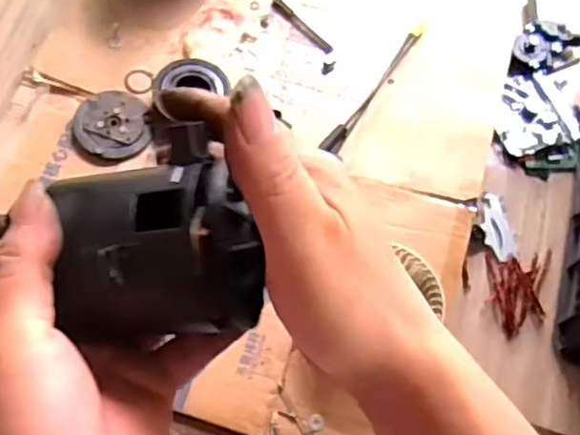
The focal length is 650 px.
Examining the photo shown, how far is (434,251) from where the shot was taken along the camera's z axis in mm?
836

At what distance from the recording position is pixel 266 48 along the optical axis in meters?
0.98

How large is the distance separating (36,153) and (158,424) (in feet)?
2.26

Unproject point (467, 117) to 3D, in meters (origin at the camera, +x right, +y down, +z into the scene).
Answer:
(0.242, -0.134, 0.929)

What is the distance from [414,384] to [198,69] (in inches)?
29.50

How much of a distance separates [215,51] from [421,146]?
1.069 feet

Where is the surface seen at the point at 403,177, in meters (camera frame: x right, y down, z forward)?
(0.152, -0.052, 0.899)

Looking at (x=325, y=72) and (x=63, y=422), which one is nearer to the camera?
(x=63, y=422)

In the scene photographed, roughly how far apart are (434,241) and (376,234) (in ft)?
2.05

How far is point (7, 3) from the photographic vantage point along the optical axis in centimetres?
99.8

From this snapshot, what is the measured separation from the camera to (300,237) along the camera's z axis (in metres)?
0.22

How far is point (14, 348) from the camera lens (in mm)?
213

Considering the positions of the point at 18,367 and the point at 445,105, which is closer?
the point at 18,367

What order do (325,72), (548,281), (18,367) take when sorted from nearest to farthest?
(18,367) → (548,281) → (325,72)

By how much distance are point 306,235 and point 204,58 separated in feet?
2.61

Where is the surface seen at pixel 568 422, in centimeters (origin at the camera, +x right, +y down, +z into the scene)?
(33.9, 25.1, 80.7)

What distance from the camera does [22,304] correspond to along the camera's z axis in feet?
0.72

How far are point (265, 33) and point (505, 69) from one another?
346mm

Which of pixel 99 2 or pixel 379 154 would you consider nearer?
pixel 379 154

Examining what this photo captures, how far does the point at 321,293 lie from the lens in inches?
8.52

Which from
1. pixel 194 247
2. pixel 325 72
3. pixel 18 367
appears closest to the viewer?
pixel 18 367

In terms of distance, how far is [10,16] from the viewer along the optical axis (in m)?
0.99

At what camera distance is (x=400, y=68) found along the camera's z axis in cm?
97.7
